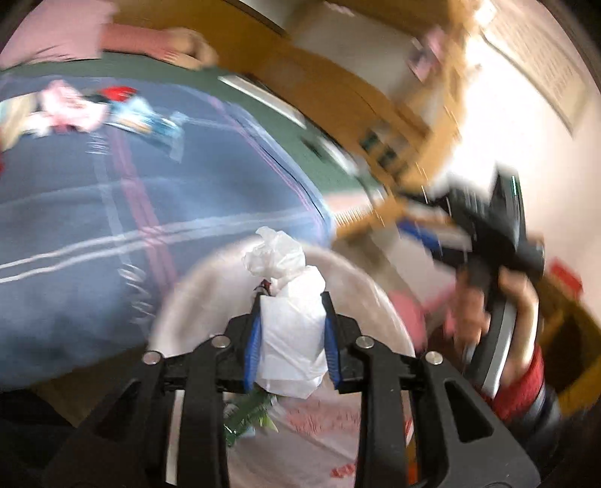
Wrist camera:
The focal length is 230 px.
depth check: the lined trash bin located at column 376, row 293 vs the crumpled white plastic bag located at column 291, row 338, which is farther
lined trash bin

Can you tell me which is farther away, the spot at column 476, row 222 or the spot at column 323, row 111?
spot at column 323, row 111

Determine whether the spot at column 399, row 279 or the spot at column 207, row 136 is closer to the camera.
spot at column 207, row 136

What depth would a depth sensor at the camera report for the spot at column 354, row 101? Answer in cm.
119.1

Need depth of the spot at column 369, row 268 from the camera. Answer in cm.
138.4

